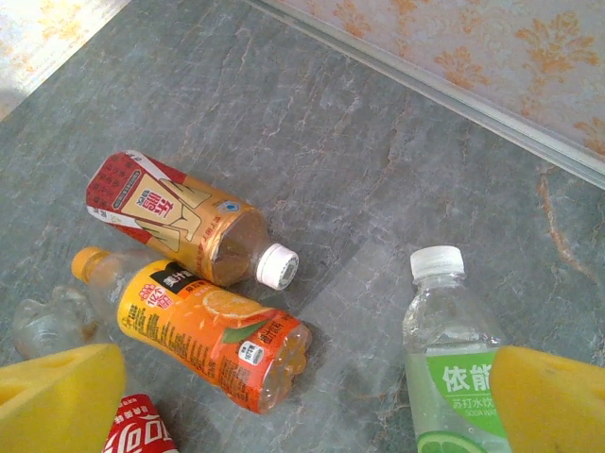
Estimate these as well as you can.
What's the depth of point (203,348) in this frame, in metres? 0.229 metres
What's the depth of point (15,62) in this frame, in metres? 0.457 metres
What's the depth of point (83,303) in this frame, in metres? 0.328 metres
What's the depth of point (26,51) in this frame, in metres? 0.458 metres
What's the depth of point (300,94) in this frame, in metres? 0.361 metres
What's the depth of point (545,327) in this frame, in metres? 0.236 metres
